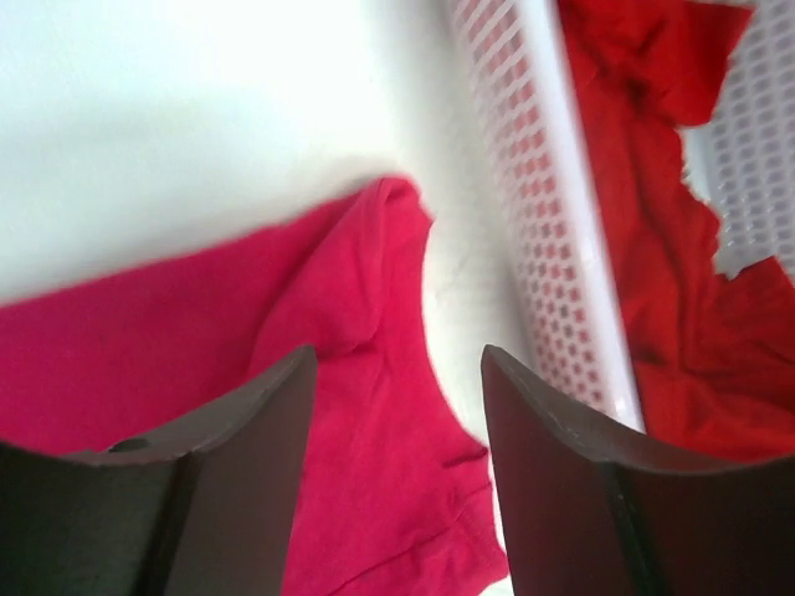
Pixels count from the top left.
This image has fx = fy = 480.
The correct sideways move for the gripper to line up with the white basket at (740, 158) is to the right.
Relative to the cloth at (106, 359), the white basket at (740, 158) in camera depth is farther.
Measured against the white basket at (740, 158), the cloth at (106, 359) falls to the left in the image.
